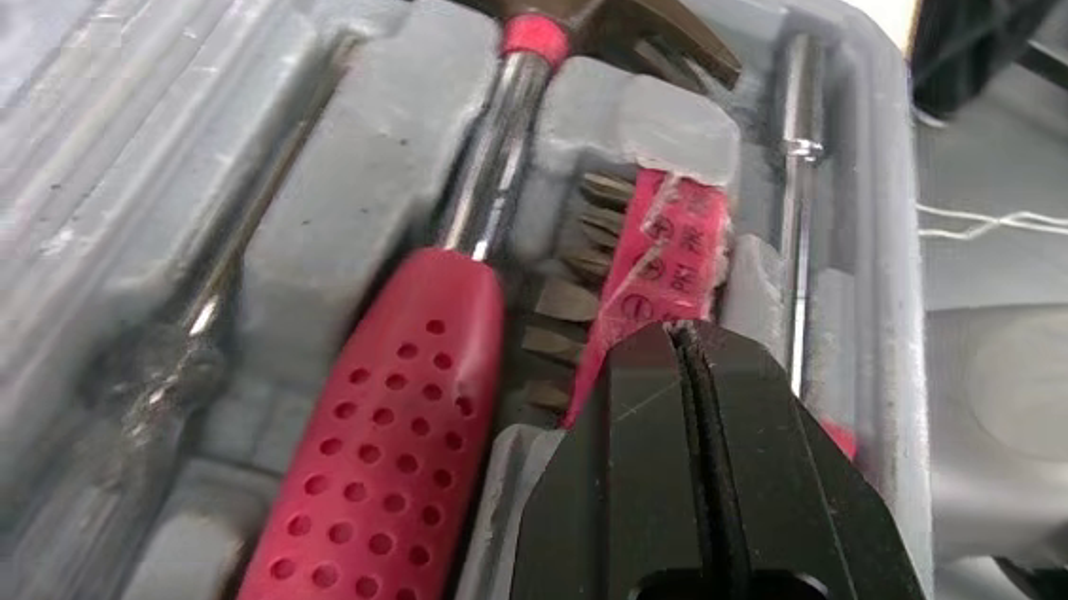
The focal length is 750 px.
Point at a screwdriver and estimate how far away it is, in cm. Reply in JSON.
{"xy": [72, 555], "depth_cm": 8.0}
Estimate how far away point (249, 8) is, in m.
0.11
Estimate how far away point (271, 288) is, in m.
0.10
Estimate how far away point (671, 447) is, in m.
0.07
